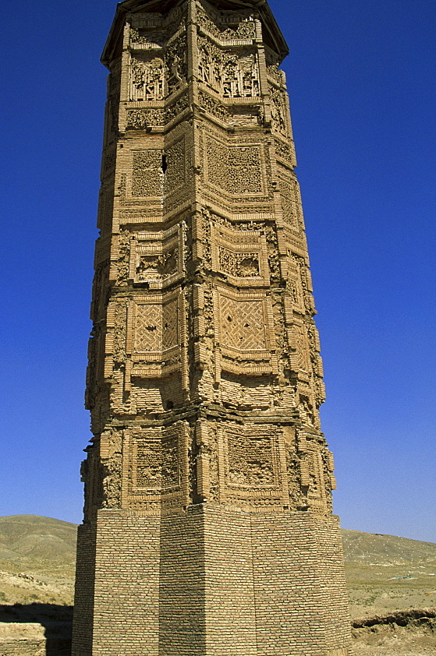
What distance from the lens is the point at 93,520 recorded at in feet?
41.5

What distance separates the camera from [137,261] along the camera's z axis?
1466 cm

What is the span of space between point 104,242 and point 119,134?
299 cm

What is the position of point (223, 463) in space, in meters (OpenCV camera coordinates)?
(0.11, 2.82, 12.09)

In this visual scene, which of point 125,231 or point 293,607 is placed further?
point 125,231

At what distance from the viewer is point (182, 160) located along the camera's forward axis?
15099 mm

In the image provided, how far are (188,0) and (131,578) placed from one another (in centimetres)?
1534

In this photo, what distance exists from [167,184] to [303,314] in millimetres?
4950

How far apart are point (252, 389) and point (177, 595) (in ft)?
15.3

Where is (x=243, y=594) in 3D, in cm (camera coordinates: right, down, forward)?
(49, 512, 1112)

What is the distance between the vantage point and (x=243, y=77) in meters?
16.9

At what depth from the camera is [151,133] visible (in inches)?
629

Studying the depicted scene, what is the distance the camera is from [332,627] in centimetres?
1187

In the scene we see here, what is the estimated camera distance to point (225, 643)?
10.5 m

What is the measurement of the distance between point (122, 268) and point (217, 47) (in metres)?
7.49

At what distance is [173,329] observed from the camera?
13658 millimetres

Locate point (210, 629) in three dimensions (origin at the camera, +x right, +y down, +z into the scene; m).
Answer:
(-0.14, 5.43, 10.42)

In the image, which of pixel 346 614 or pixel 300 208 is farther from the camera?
pixel 300 208

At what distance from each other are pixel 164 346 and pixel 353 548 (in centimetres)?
4860

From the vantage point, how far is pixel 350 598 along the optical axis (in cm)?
2493

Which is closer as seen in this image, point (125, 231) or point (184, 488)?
point (184, 488)
